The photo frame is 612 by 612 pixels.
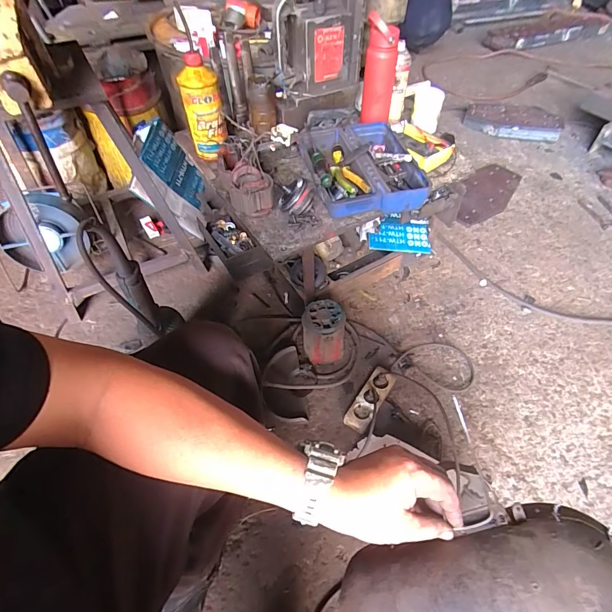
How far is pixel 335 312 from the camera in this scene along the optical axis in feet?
2.83

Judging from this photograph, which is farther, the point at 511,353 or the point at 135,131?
the point at 135,131

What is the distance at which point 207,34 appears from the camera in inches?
40.51

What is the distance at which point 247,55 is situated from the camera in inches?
36.86

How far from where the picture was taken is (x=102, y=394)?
317 mm

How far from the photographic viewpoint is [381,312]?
1.04 meters

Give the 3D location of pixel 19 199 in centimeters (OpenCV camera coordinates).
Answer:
(-60.5, -22.7, 83.6)

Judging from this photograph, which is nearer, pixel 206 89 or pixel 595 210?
pixel 206 89

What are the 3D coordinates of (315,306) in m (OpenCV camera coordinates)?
(0.025, 0.000, 0.864)

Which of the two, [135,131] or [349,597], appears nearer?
[349,597]

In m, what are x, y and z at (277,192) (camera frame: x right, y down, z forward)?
(-0.066, -0.271, 0.890)

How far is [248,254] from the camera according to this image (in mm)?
779

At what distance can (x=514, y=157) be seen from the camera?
1.54 meters

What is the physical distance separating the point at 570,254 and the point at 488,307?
17.02 inches

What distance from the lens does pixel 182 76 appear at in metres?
0.80

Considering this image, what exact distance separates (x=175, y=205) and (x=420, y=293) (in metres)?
0.79

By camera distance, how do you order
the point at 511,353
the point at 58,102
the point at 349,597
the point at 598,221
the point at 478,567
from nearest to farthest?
the point at 478,567
the point at 349,597
the point at 58,102
the point at 511,353
the point at 598,221

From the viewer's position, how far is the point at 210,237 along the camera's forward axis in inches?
31.80

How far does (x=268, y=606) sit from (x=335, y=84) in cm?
119.5

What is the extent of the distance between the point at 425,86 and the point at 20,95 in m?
1.01

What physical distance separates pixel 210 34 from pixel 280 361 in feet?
2.94

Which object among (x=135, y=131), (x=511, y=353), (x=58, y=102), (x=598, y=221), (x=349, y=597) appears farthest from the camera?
(x=598, y=221)

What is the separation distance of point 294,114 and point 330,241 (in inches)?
14.31
